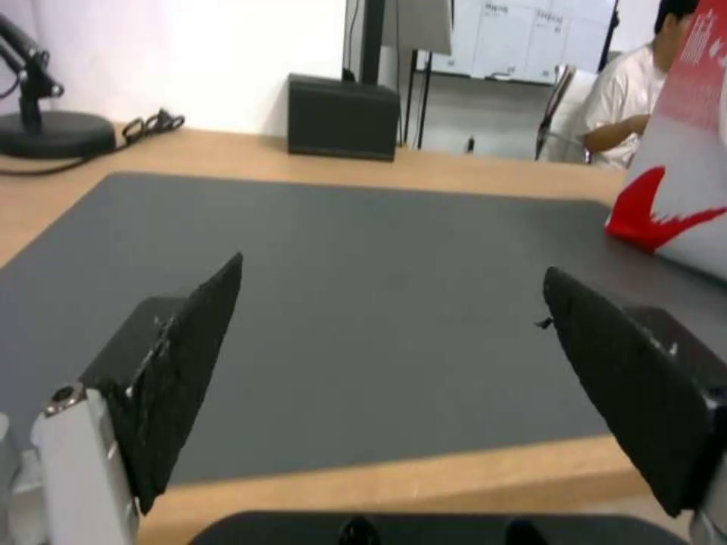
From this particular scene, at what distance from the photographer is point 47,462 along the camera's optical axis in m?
0.061

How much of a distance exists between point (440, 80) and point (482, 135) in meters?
0.569

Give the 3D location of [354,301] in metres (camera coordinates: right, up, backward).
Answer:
(-0.008, -0.016, -0.323)

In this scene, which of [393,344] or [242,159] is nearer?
[393,344]

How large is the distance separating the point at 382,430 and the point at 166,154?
1.714 ft

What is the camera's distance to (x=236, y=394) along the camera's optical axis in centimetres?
23.5

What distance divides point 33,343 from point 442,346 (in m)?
0.286

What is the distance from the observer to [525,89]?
321.9cm

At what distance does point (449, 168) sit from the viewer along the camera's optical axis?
0.710 meters

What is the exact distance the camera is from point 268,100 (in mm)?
739

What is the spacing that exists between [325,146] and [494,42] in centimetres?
279.2

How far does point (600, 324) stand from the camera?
9.5 centimetres

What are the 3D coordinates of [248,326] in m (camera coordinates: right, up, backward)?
(-0.087, -0.029, -0.283)

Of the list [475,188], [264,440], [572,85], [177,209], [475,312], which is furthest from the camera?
[572,85]

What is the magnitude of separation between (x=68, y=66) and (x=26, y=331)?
591 mm

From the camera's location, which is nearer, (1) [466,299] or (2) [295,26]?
(1) [466,299]

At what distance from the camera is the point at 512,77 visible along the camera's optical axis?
9.995ft

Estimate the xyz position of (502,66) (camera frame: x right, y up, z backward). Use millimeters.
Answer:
(1136, 1287, -2981)

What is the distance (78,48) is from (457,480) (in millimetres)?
810

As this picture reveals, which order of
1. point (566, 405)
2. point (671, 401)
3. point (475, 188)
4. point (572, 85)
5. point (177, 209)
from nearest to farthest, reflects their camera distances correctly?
point (671, 401)
point (566, 405)
point (177, 209)
point (475, 188)
point (572, 85)

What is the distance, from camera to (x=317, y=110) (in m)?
0.639

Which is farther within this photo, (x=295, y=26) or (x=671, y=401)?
(x=295, y=26)

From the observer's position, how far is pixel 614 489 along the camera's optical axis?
0.228 m
